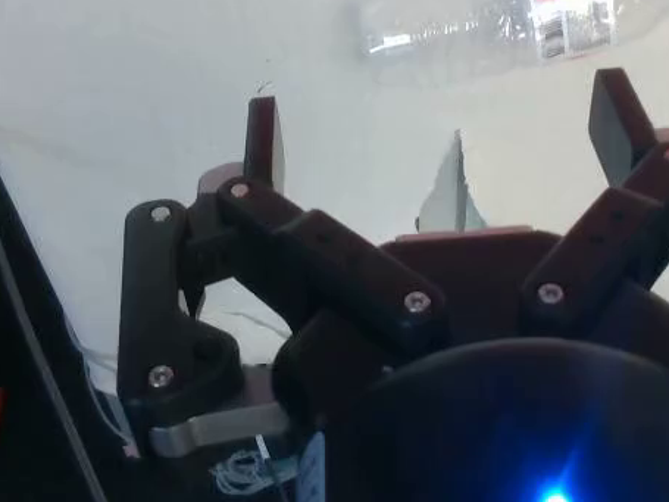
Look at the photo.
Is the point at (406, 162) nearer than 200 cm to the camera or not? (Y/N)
Y
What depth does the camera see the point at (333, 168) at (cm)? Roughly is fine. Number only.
73
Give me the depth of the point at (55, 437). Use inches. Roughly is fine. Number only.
46
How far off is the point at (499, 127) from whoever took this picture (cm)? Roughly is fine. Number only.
69
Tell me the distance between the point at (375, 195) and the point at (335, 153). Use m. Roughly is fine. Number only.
0.06
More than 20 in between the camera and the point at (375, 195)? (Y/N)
Y
